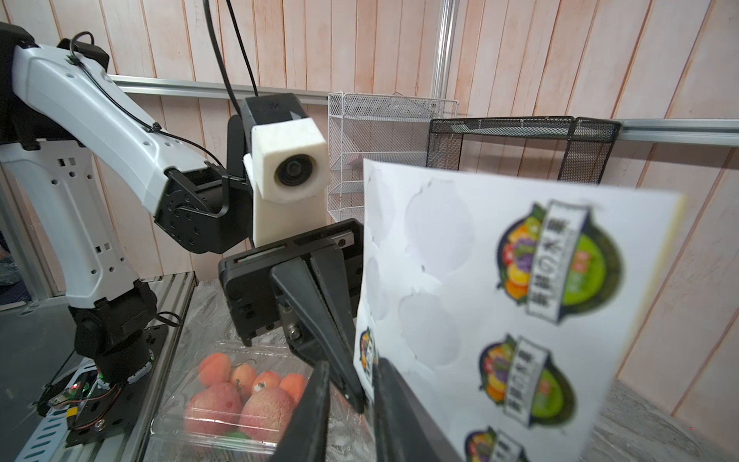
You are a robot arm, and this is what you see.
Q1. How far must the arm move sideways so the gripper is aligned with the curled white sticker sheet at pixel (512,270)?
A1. 3.4 cm right

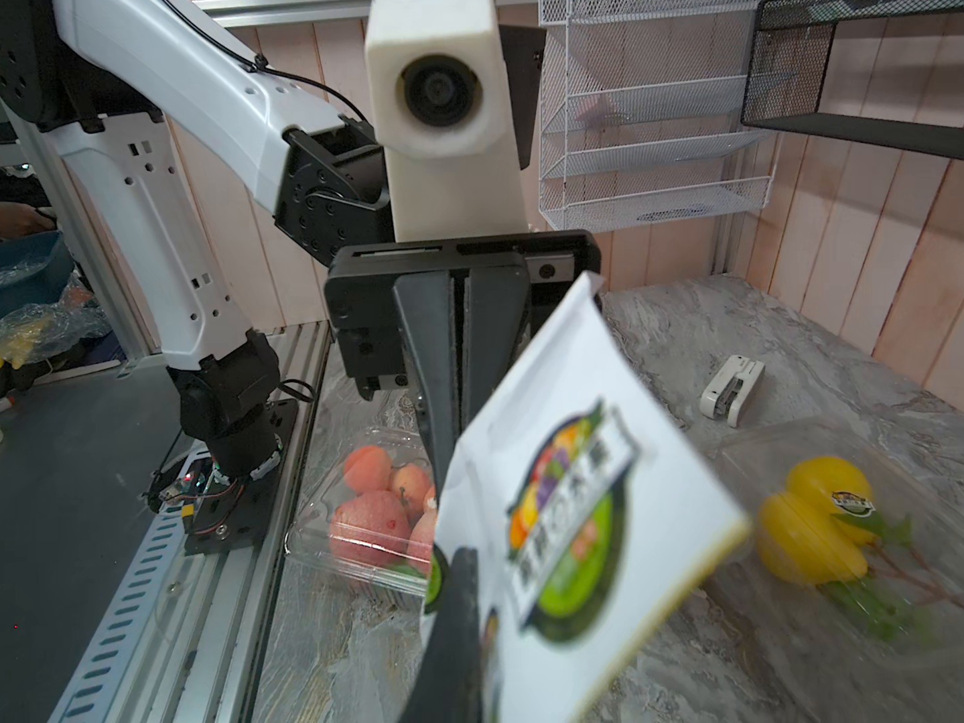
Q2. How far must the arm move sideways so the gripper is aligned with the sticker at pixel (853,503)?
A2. 26.6 cm right

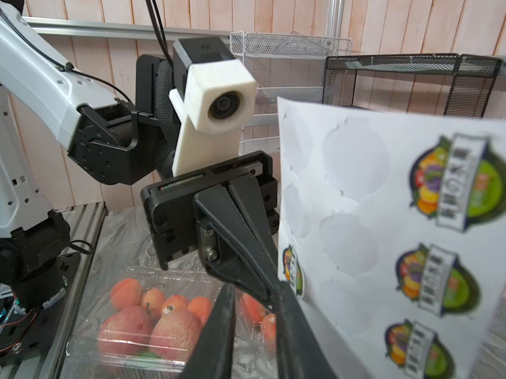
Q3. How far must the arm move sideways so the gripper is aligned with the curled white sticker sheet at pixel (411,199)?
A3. 3.7 cm right

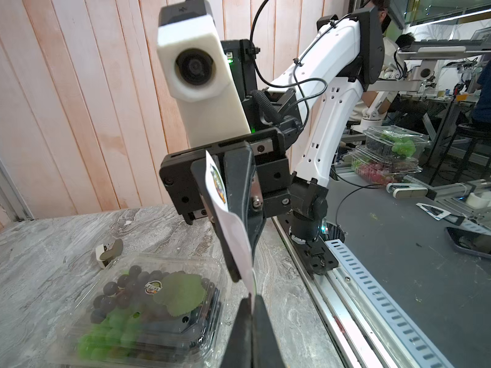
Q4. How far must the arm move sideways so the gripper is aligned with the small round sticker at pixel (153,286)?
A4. 14.3 cm left

